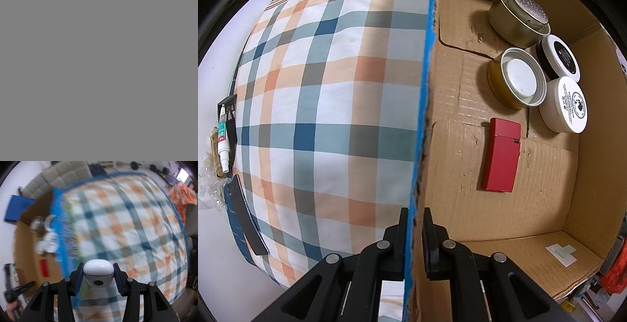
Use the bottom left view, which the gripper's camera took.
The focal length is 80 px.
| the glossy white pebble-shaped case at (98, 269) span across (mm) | 41 |
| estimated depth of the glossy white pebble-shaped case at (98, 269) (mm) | 94 |
